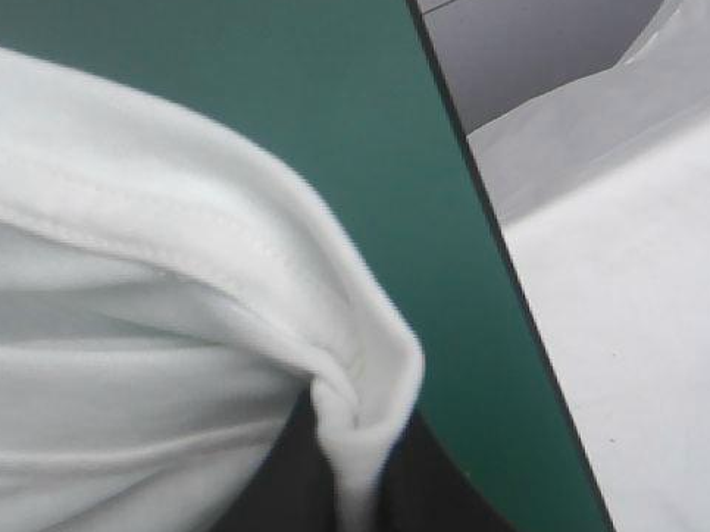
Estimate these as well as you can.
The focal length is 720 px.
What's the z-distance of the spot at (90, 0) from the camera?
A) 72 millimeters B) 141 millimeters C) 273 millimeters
B
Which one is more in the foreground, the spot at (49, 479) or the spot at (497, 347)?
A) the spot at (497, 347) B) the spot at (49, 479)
B
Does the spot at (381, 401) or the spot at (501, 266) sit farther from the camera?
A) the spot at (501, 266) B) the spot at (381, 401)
A
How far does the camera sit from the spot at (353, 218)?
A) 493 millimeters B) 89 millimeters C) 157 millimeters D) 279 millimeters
C
